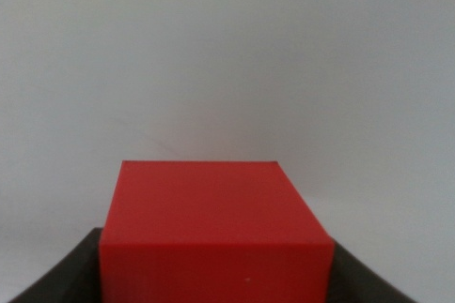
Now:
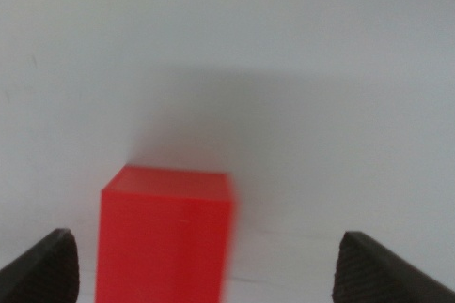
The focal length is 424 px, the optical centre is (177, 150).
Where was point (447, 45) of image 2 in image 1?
out of view
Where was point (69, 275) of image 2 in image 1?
on the gripper
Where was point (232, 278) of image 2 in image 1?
hidden
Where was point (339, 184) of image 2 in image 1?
[352, 183]
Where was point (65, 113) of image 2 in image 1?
[33, 84]
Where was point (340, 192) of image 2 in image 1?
[352, 193]
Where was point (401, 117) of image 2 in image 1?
[432, 110]
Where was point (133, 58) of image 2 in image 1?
[118, 21]
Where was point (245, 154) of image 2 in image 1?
[246, 143]
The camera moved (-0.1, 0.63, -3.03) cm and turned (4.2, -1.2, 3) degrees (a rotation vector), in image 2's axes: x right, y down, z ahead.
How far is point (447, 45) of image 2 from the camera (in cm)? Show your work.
In image 1: out of view, so can't triangulate
Depth by eye ≈ 18.6 cm
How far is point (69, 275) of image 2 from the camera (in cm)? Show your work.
In image 1: it moves with the camera, so can't triangulate
Depth by eye ≈ 11.3 cm
